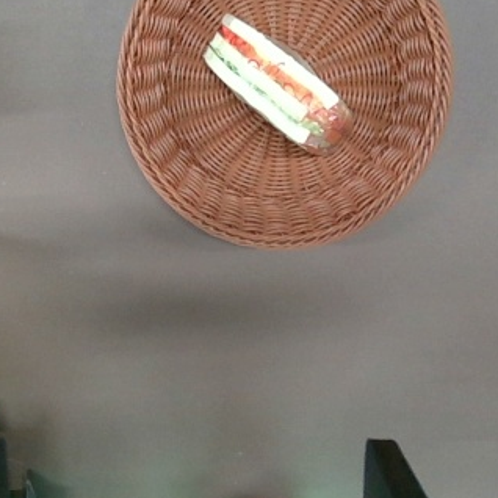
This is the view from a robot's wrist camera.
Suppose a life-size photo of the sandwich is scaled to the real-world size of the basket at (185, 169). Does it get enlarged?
yes

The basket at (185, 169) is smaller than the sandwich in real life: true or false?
false

